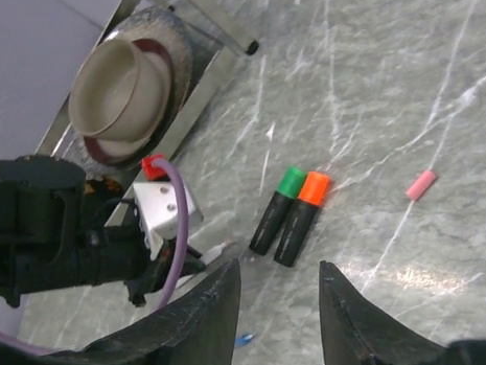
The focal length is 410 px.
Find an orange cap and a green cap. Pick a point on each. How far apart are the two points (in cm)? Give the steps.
Orange cap: at (313, 190), depth ~ 43.7 cm
Green cap: at (292, 182), depth ~ 45.6 cm
Gap across the image ~ 2.5 cm
Depth gap = 45.6 - 43.7 = 1.9 cm
Distance = sqrt(gap across the image**2 + depth gap**2) = sqrt(2.5**2 + 1.9**2) = 3.1 cm
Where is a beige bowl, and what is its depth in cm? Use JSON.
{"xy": [118, 93], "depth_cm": 62.3}
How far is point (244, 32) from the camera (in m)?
0.559
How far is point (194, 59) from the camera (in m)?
0.606
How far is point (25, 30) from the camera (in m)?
0.760
